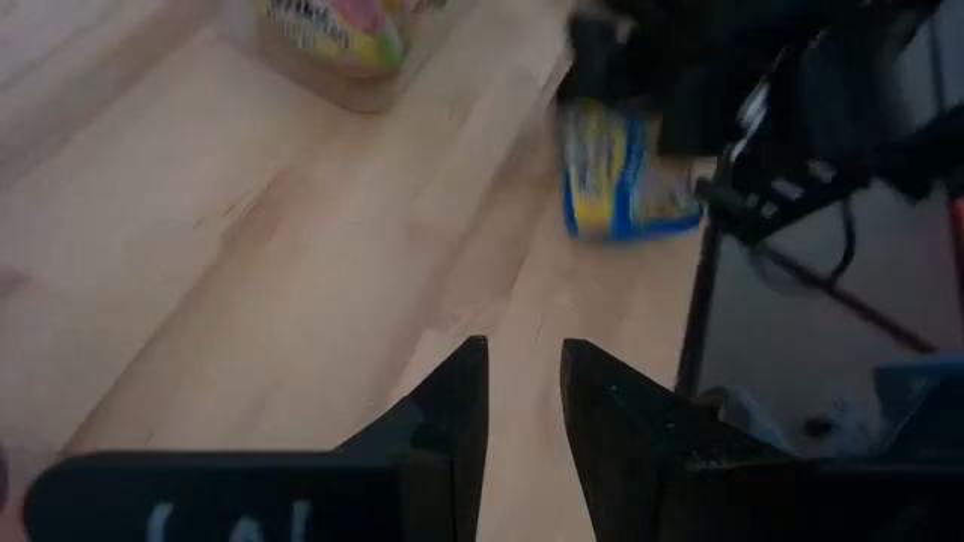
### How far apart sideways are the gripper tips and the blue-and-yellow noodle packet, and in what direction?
About 105 mm to the right.

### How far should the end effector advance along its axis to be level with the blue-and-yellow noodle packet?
About 291 mm.

